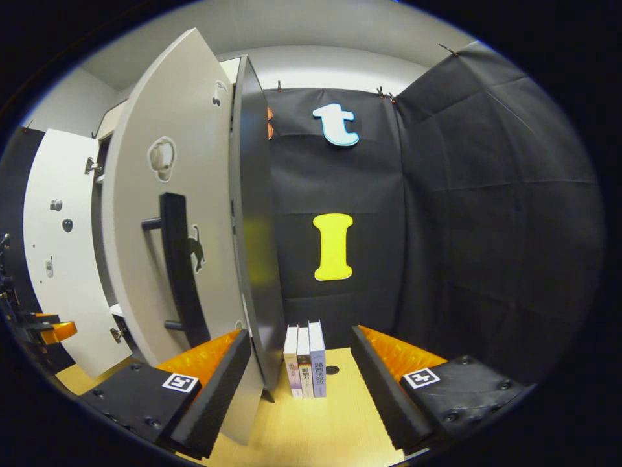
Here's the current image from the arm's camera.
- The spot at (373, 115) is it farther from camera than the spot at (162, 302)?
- yes
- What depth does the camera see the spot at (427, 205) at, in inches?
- ~28.7 inches
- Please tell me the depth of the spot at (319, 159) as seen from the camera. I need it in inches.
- ~31.5 inches
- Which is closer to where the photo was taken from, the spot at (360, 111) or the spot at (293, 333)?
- the spot at (293, 333)
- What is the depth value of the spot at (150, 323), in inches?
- ~4.3 inches
